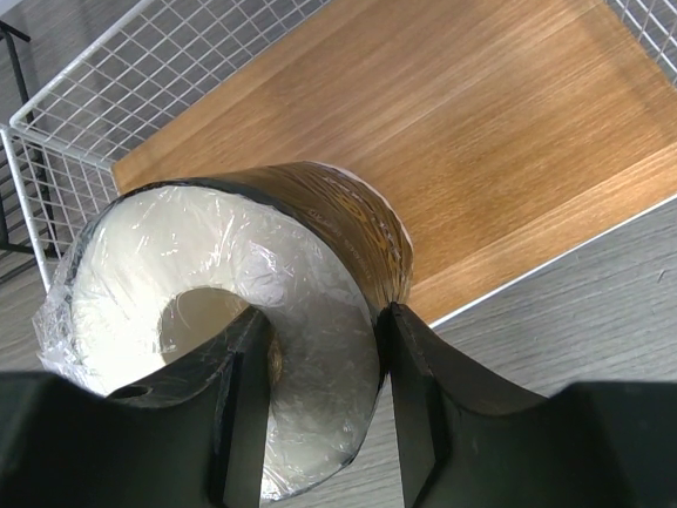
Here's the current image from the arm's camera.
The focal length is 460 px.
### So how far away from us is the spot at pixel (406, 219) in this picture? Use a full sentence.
The distance from the camera to the spot at pixel (406, 219) is 24.0 cm.

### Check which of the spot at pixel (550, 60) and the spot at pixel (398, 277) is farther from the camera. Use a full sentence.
Of the pair the spot at pixel (550, 60) and the spot at pixel (398, 277), the one farther out is the spot at pixel (550, 60).

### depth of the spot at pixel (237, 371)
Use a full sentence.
Relative to the camera, the spot at pixel (237, 371) sits at a depth of 8.7 cm.

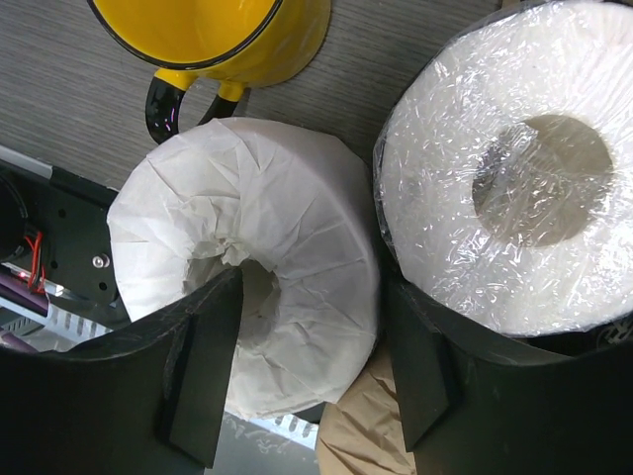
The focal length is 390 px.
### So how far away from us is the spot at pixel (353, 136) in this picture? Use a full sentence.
The distance from the camera to the spot at pixel (353, 136) is 21.8 cm.

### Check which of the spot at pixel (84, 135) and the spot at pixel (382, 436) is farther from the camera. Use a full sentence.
Of the pair the spot at pixel (84, 135) and the spot at pixel (382, 436), the one farther out is the spot at pixel (84, 135).

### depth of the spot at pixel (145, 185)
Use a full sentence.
Relative to the camera, the spot at pixel (145, 185) sits at a depth of 12.9 cm.

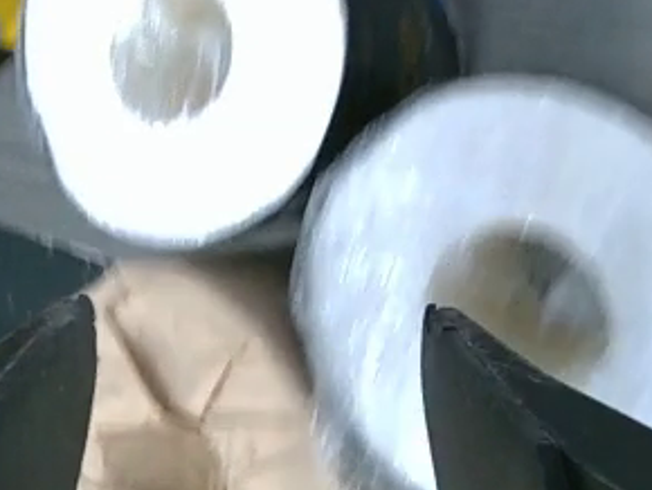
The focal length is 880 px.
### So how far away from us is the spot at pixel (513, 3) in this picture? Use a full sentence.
The distance from the camera to the spot at pixel (513, 3) is 28.4 cm.

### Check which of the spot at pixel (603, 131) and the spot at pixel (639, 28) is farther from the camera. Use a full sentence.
Of the pair the spot at pixel (603, 131) and the spot at pixel (639, 28), the one farther out is the spot at pixel (639, 28).

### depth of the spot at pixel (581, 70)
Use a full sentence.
Relative to the camera, the spot at pixel (581, 70) sits at a depth of 27.7 cm.

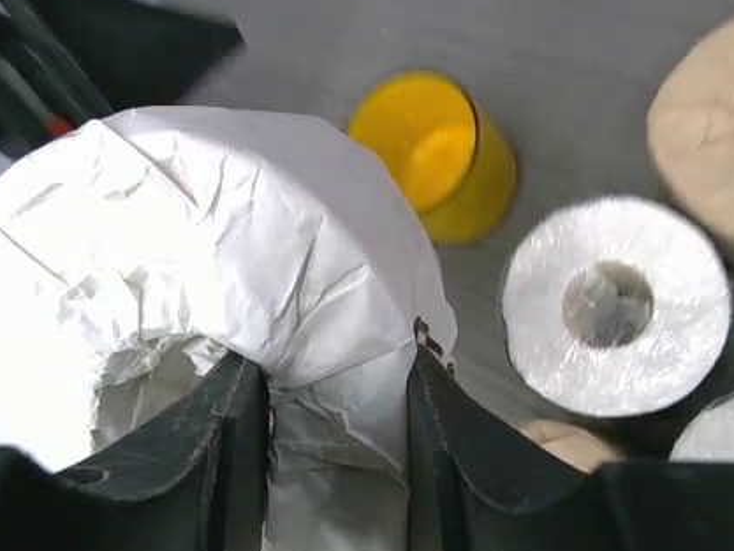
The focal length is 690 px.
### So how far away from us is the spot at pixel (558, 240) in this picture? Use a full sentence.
The distance from the camera to the spot at pixel (558, 240) is 31.8 cm.

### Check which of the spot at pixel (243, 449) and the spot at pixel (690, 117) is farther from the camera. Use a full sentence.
Of the pair the spot at pixel (243, 449) and the spot at pixel (690, 117), the one farther out is the spot at pixel (690, 117).

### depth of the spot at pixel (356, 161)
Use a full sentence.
Relative to the camera, the spot at pixel (356, 161) sits at a depth of 13.5 cm.

